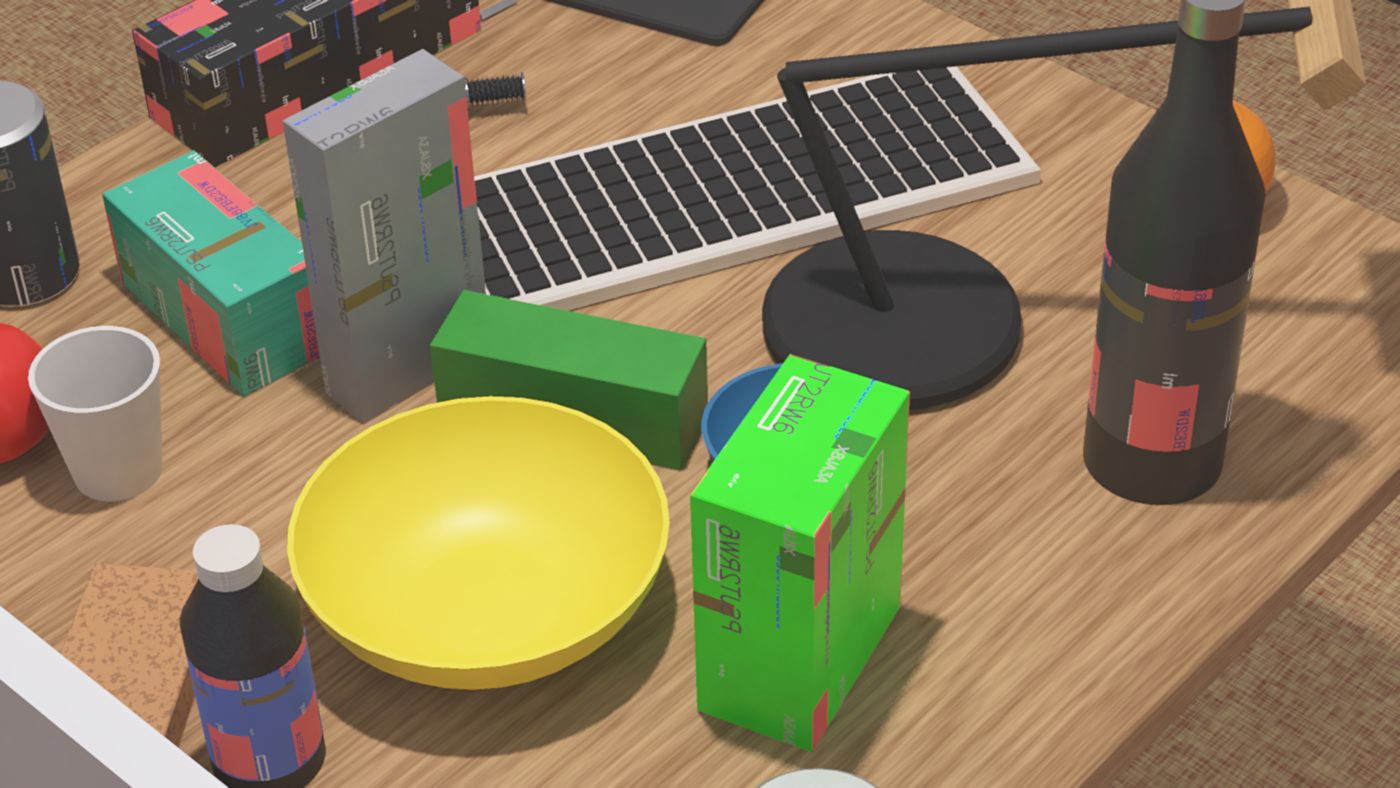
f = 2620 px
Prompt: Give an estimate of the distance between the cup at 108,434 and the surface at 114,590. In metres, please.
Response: 0.09

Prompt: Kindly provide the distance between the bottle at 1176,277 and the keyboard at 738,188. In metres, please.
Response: 0.37

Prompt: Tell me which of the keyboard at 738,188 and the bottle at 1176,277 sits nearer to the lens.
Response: bottle

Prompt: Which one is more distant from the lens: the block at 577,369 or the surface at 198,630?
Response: block at 577,369

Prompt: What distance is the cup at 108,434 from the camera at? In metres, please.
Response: 1.38

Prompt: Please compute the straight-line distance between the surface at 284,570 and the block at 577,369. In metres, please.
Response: 0.19

